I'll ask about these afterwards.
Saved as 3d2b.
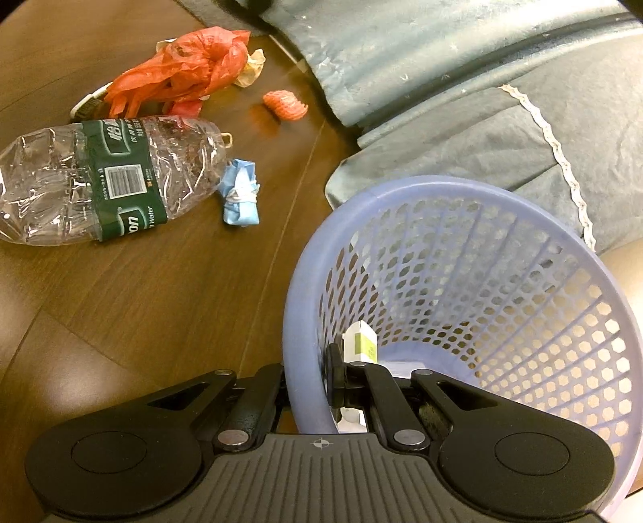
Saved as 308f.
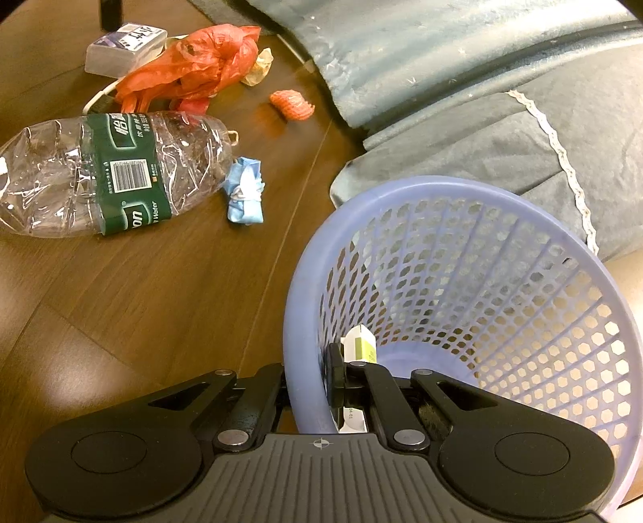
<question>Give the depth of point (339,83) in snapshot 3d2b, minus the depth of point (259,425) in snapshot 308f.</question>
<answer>606 mm</answer>
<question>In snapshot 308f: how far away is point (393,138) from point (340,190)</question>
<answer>264 mm</answer>
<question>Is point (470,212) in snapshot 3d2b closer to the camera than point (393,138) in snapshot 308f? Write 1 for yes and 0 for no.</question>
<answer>1</answer>
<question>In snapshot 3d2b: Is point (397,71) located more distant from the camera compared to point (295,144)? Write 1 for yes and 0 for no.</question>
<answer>1</answer>
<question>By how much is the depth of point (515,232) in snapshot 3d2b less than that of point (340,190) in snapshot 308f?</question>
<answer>276 mm</answer>
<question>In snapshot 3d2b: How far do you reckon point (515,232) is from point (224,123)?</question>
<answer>302 mm</answer>
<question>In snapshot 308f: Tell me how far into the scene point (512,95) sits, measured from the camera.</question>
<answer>347 mm</answer>
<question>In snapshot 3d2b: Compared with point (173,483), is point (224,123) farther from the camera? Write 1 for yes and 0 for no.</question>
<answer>1</answer>
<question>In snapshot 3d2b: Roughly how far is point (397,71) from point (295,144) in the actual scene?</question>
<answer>400 mm</answer>
